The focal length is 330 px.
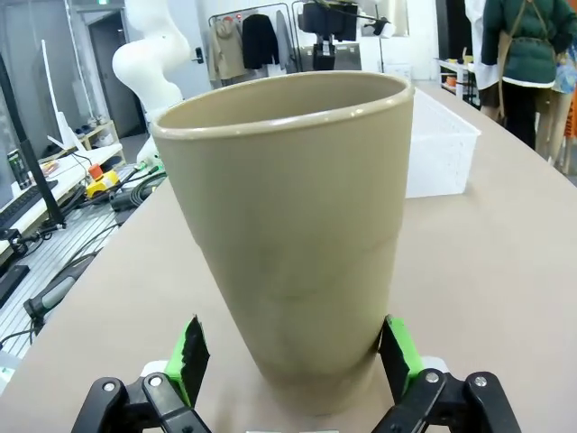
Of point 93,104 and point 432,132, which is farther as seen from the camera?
point 93,104

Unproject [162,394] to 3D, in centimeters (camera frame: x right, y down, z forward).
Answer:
(-3.9, 5.0, 8.6)

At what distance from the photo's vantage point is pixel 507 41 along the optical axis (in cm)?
124.2

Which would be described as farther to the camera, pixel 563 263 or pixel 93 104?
pixel 93 104

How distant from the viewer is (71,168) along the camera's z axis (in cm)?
98.6

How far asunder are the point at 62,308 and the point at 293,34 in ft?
12.451

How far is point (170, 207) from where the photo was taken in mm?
401

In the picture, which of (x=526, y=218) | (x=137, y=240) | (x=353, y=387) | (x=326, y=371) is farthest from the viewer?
(x=137, y=240)

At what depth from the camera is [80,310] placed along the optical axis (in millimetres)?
255

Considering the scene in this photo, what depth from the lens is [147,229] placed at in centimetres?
36.2

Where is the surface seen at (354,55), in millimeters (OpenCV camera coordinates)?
(739, -1989, 3354)

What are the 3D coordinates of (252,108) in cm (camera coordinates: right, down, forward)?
(-1.5, -4.9, 12.6)

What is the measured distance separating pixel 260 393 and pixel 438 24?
4.225m

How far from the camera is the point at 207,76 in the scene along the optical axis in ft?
11.817

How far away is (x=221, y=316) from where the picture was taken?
0.236 m

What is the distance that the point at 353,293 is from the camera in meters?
0.098

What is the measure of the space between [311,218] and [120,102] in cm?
541.1

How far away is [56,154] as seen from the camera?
234.2cm

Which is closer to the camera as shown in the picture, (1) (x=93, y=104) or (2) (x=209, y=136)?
(2) (x=209, y=136)

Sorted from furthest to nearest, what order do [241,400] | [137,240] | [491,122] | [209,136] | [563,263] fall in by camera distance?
[491,122] > [137,240] > [563,263] > [241,400] > [209,136]

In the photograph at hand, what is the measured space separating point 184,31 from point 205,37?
0.891 feet

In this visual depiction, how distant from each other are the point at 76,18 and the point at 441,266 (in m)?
4.140

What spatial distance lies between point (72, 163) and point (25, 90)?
217.0 cm
